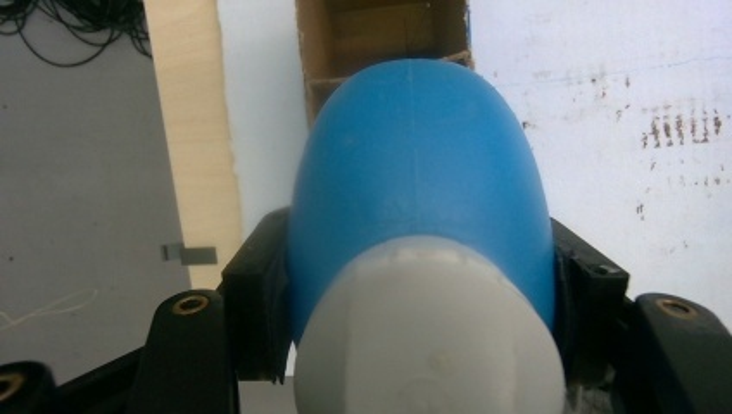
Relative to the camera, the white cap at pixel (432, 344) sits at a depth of 2.1 in.
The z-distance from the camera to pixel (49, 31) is 42.3 in.
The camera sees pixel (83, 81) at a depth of 42.6 in.
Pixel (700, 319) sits 2.5 in from the camera.
